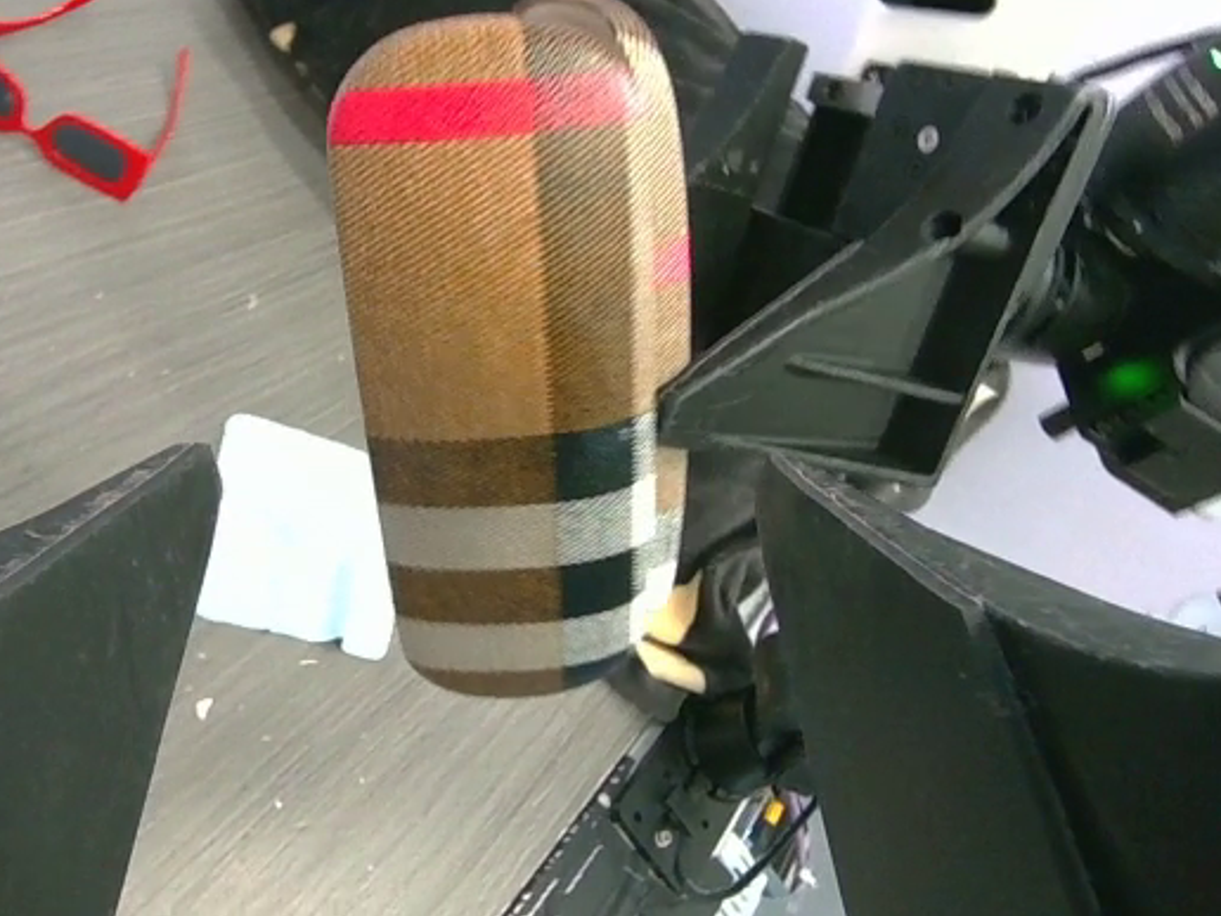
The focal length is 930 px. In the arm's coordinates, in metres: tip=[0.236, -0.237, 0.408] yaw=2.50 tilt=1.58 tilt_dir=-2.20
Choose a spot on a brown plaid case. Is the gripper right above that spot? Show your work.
Brown plaid case: at (505, 145)
Where the gripper would land: (28, 883)
Gap right in the image: about -0.008 m (measured parallel to the ground, though from here the point appears right of the landing spot)
Gap up in the image: about 0.055 m
Image right, in the arm's axes = (cos(yaw), sin(yaw)) = (cos(2.50), sin(2.50)) = (-0.801, 0.598)
Image up, in the arm's axes = (-sin(yaw), cos(yaw)) = (-0.598, -0.801)
Move = gap right * image right + gap up * image up = -0.008 * (-0.801, 0.598) + 0.055 * (-0.598, -0.801) = (-0.026, -0.049) m
New position = tip + move = (0.236, -0.237) + (-0.026, -0.049) = (0.210, -0.286) m
Length of the move = sqrt((-0.026)^2 + (-0.049)^2) = 0.055 m
Lined up (within 0.02 m)? 0.055 >= 0.02, so no
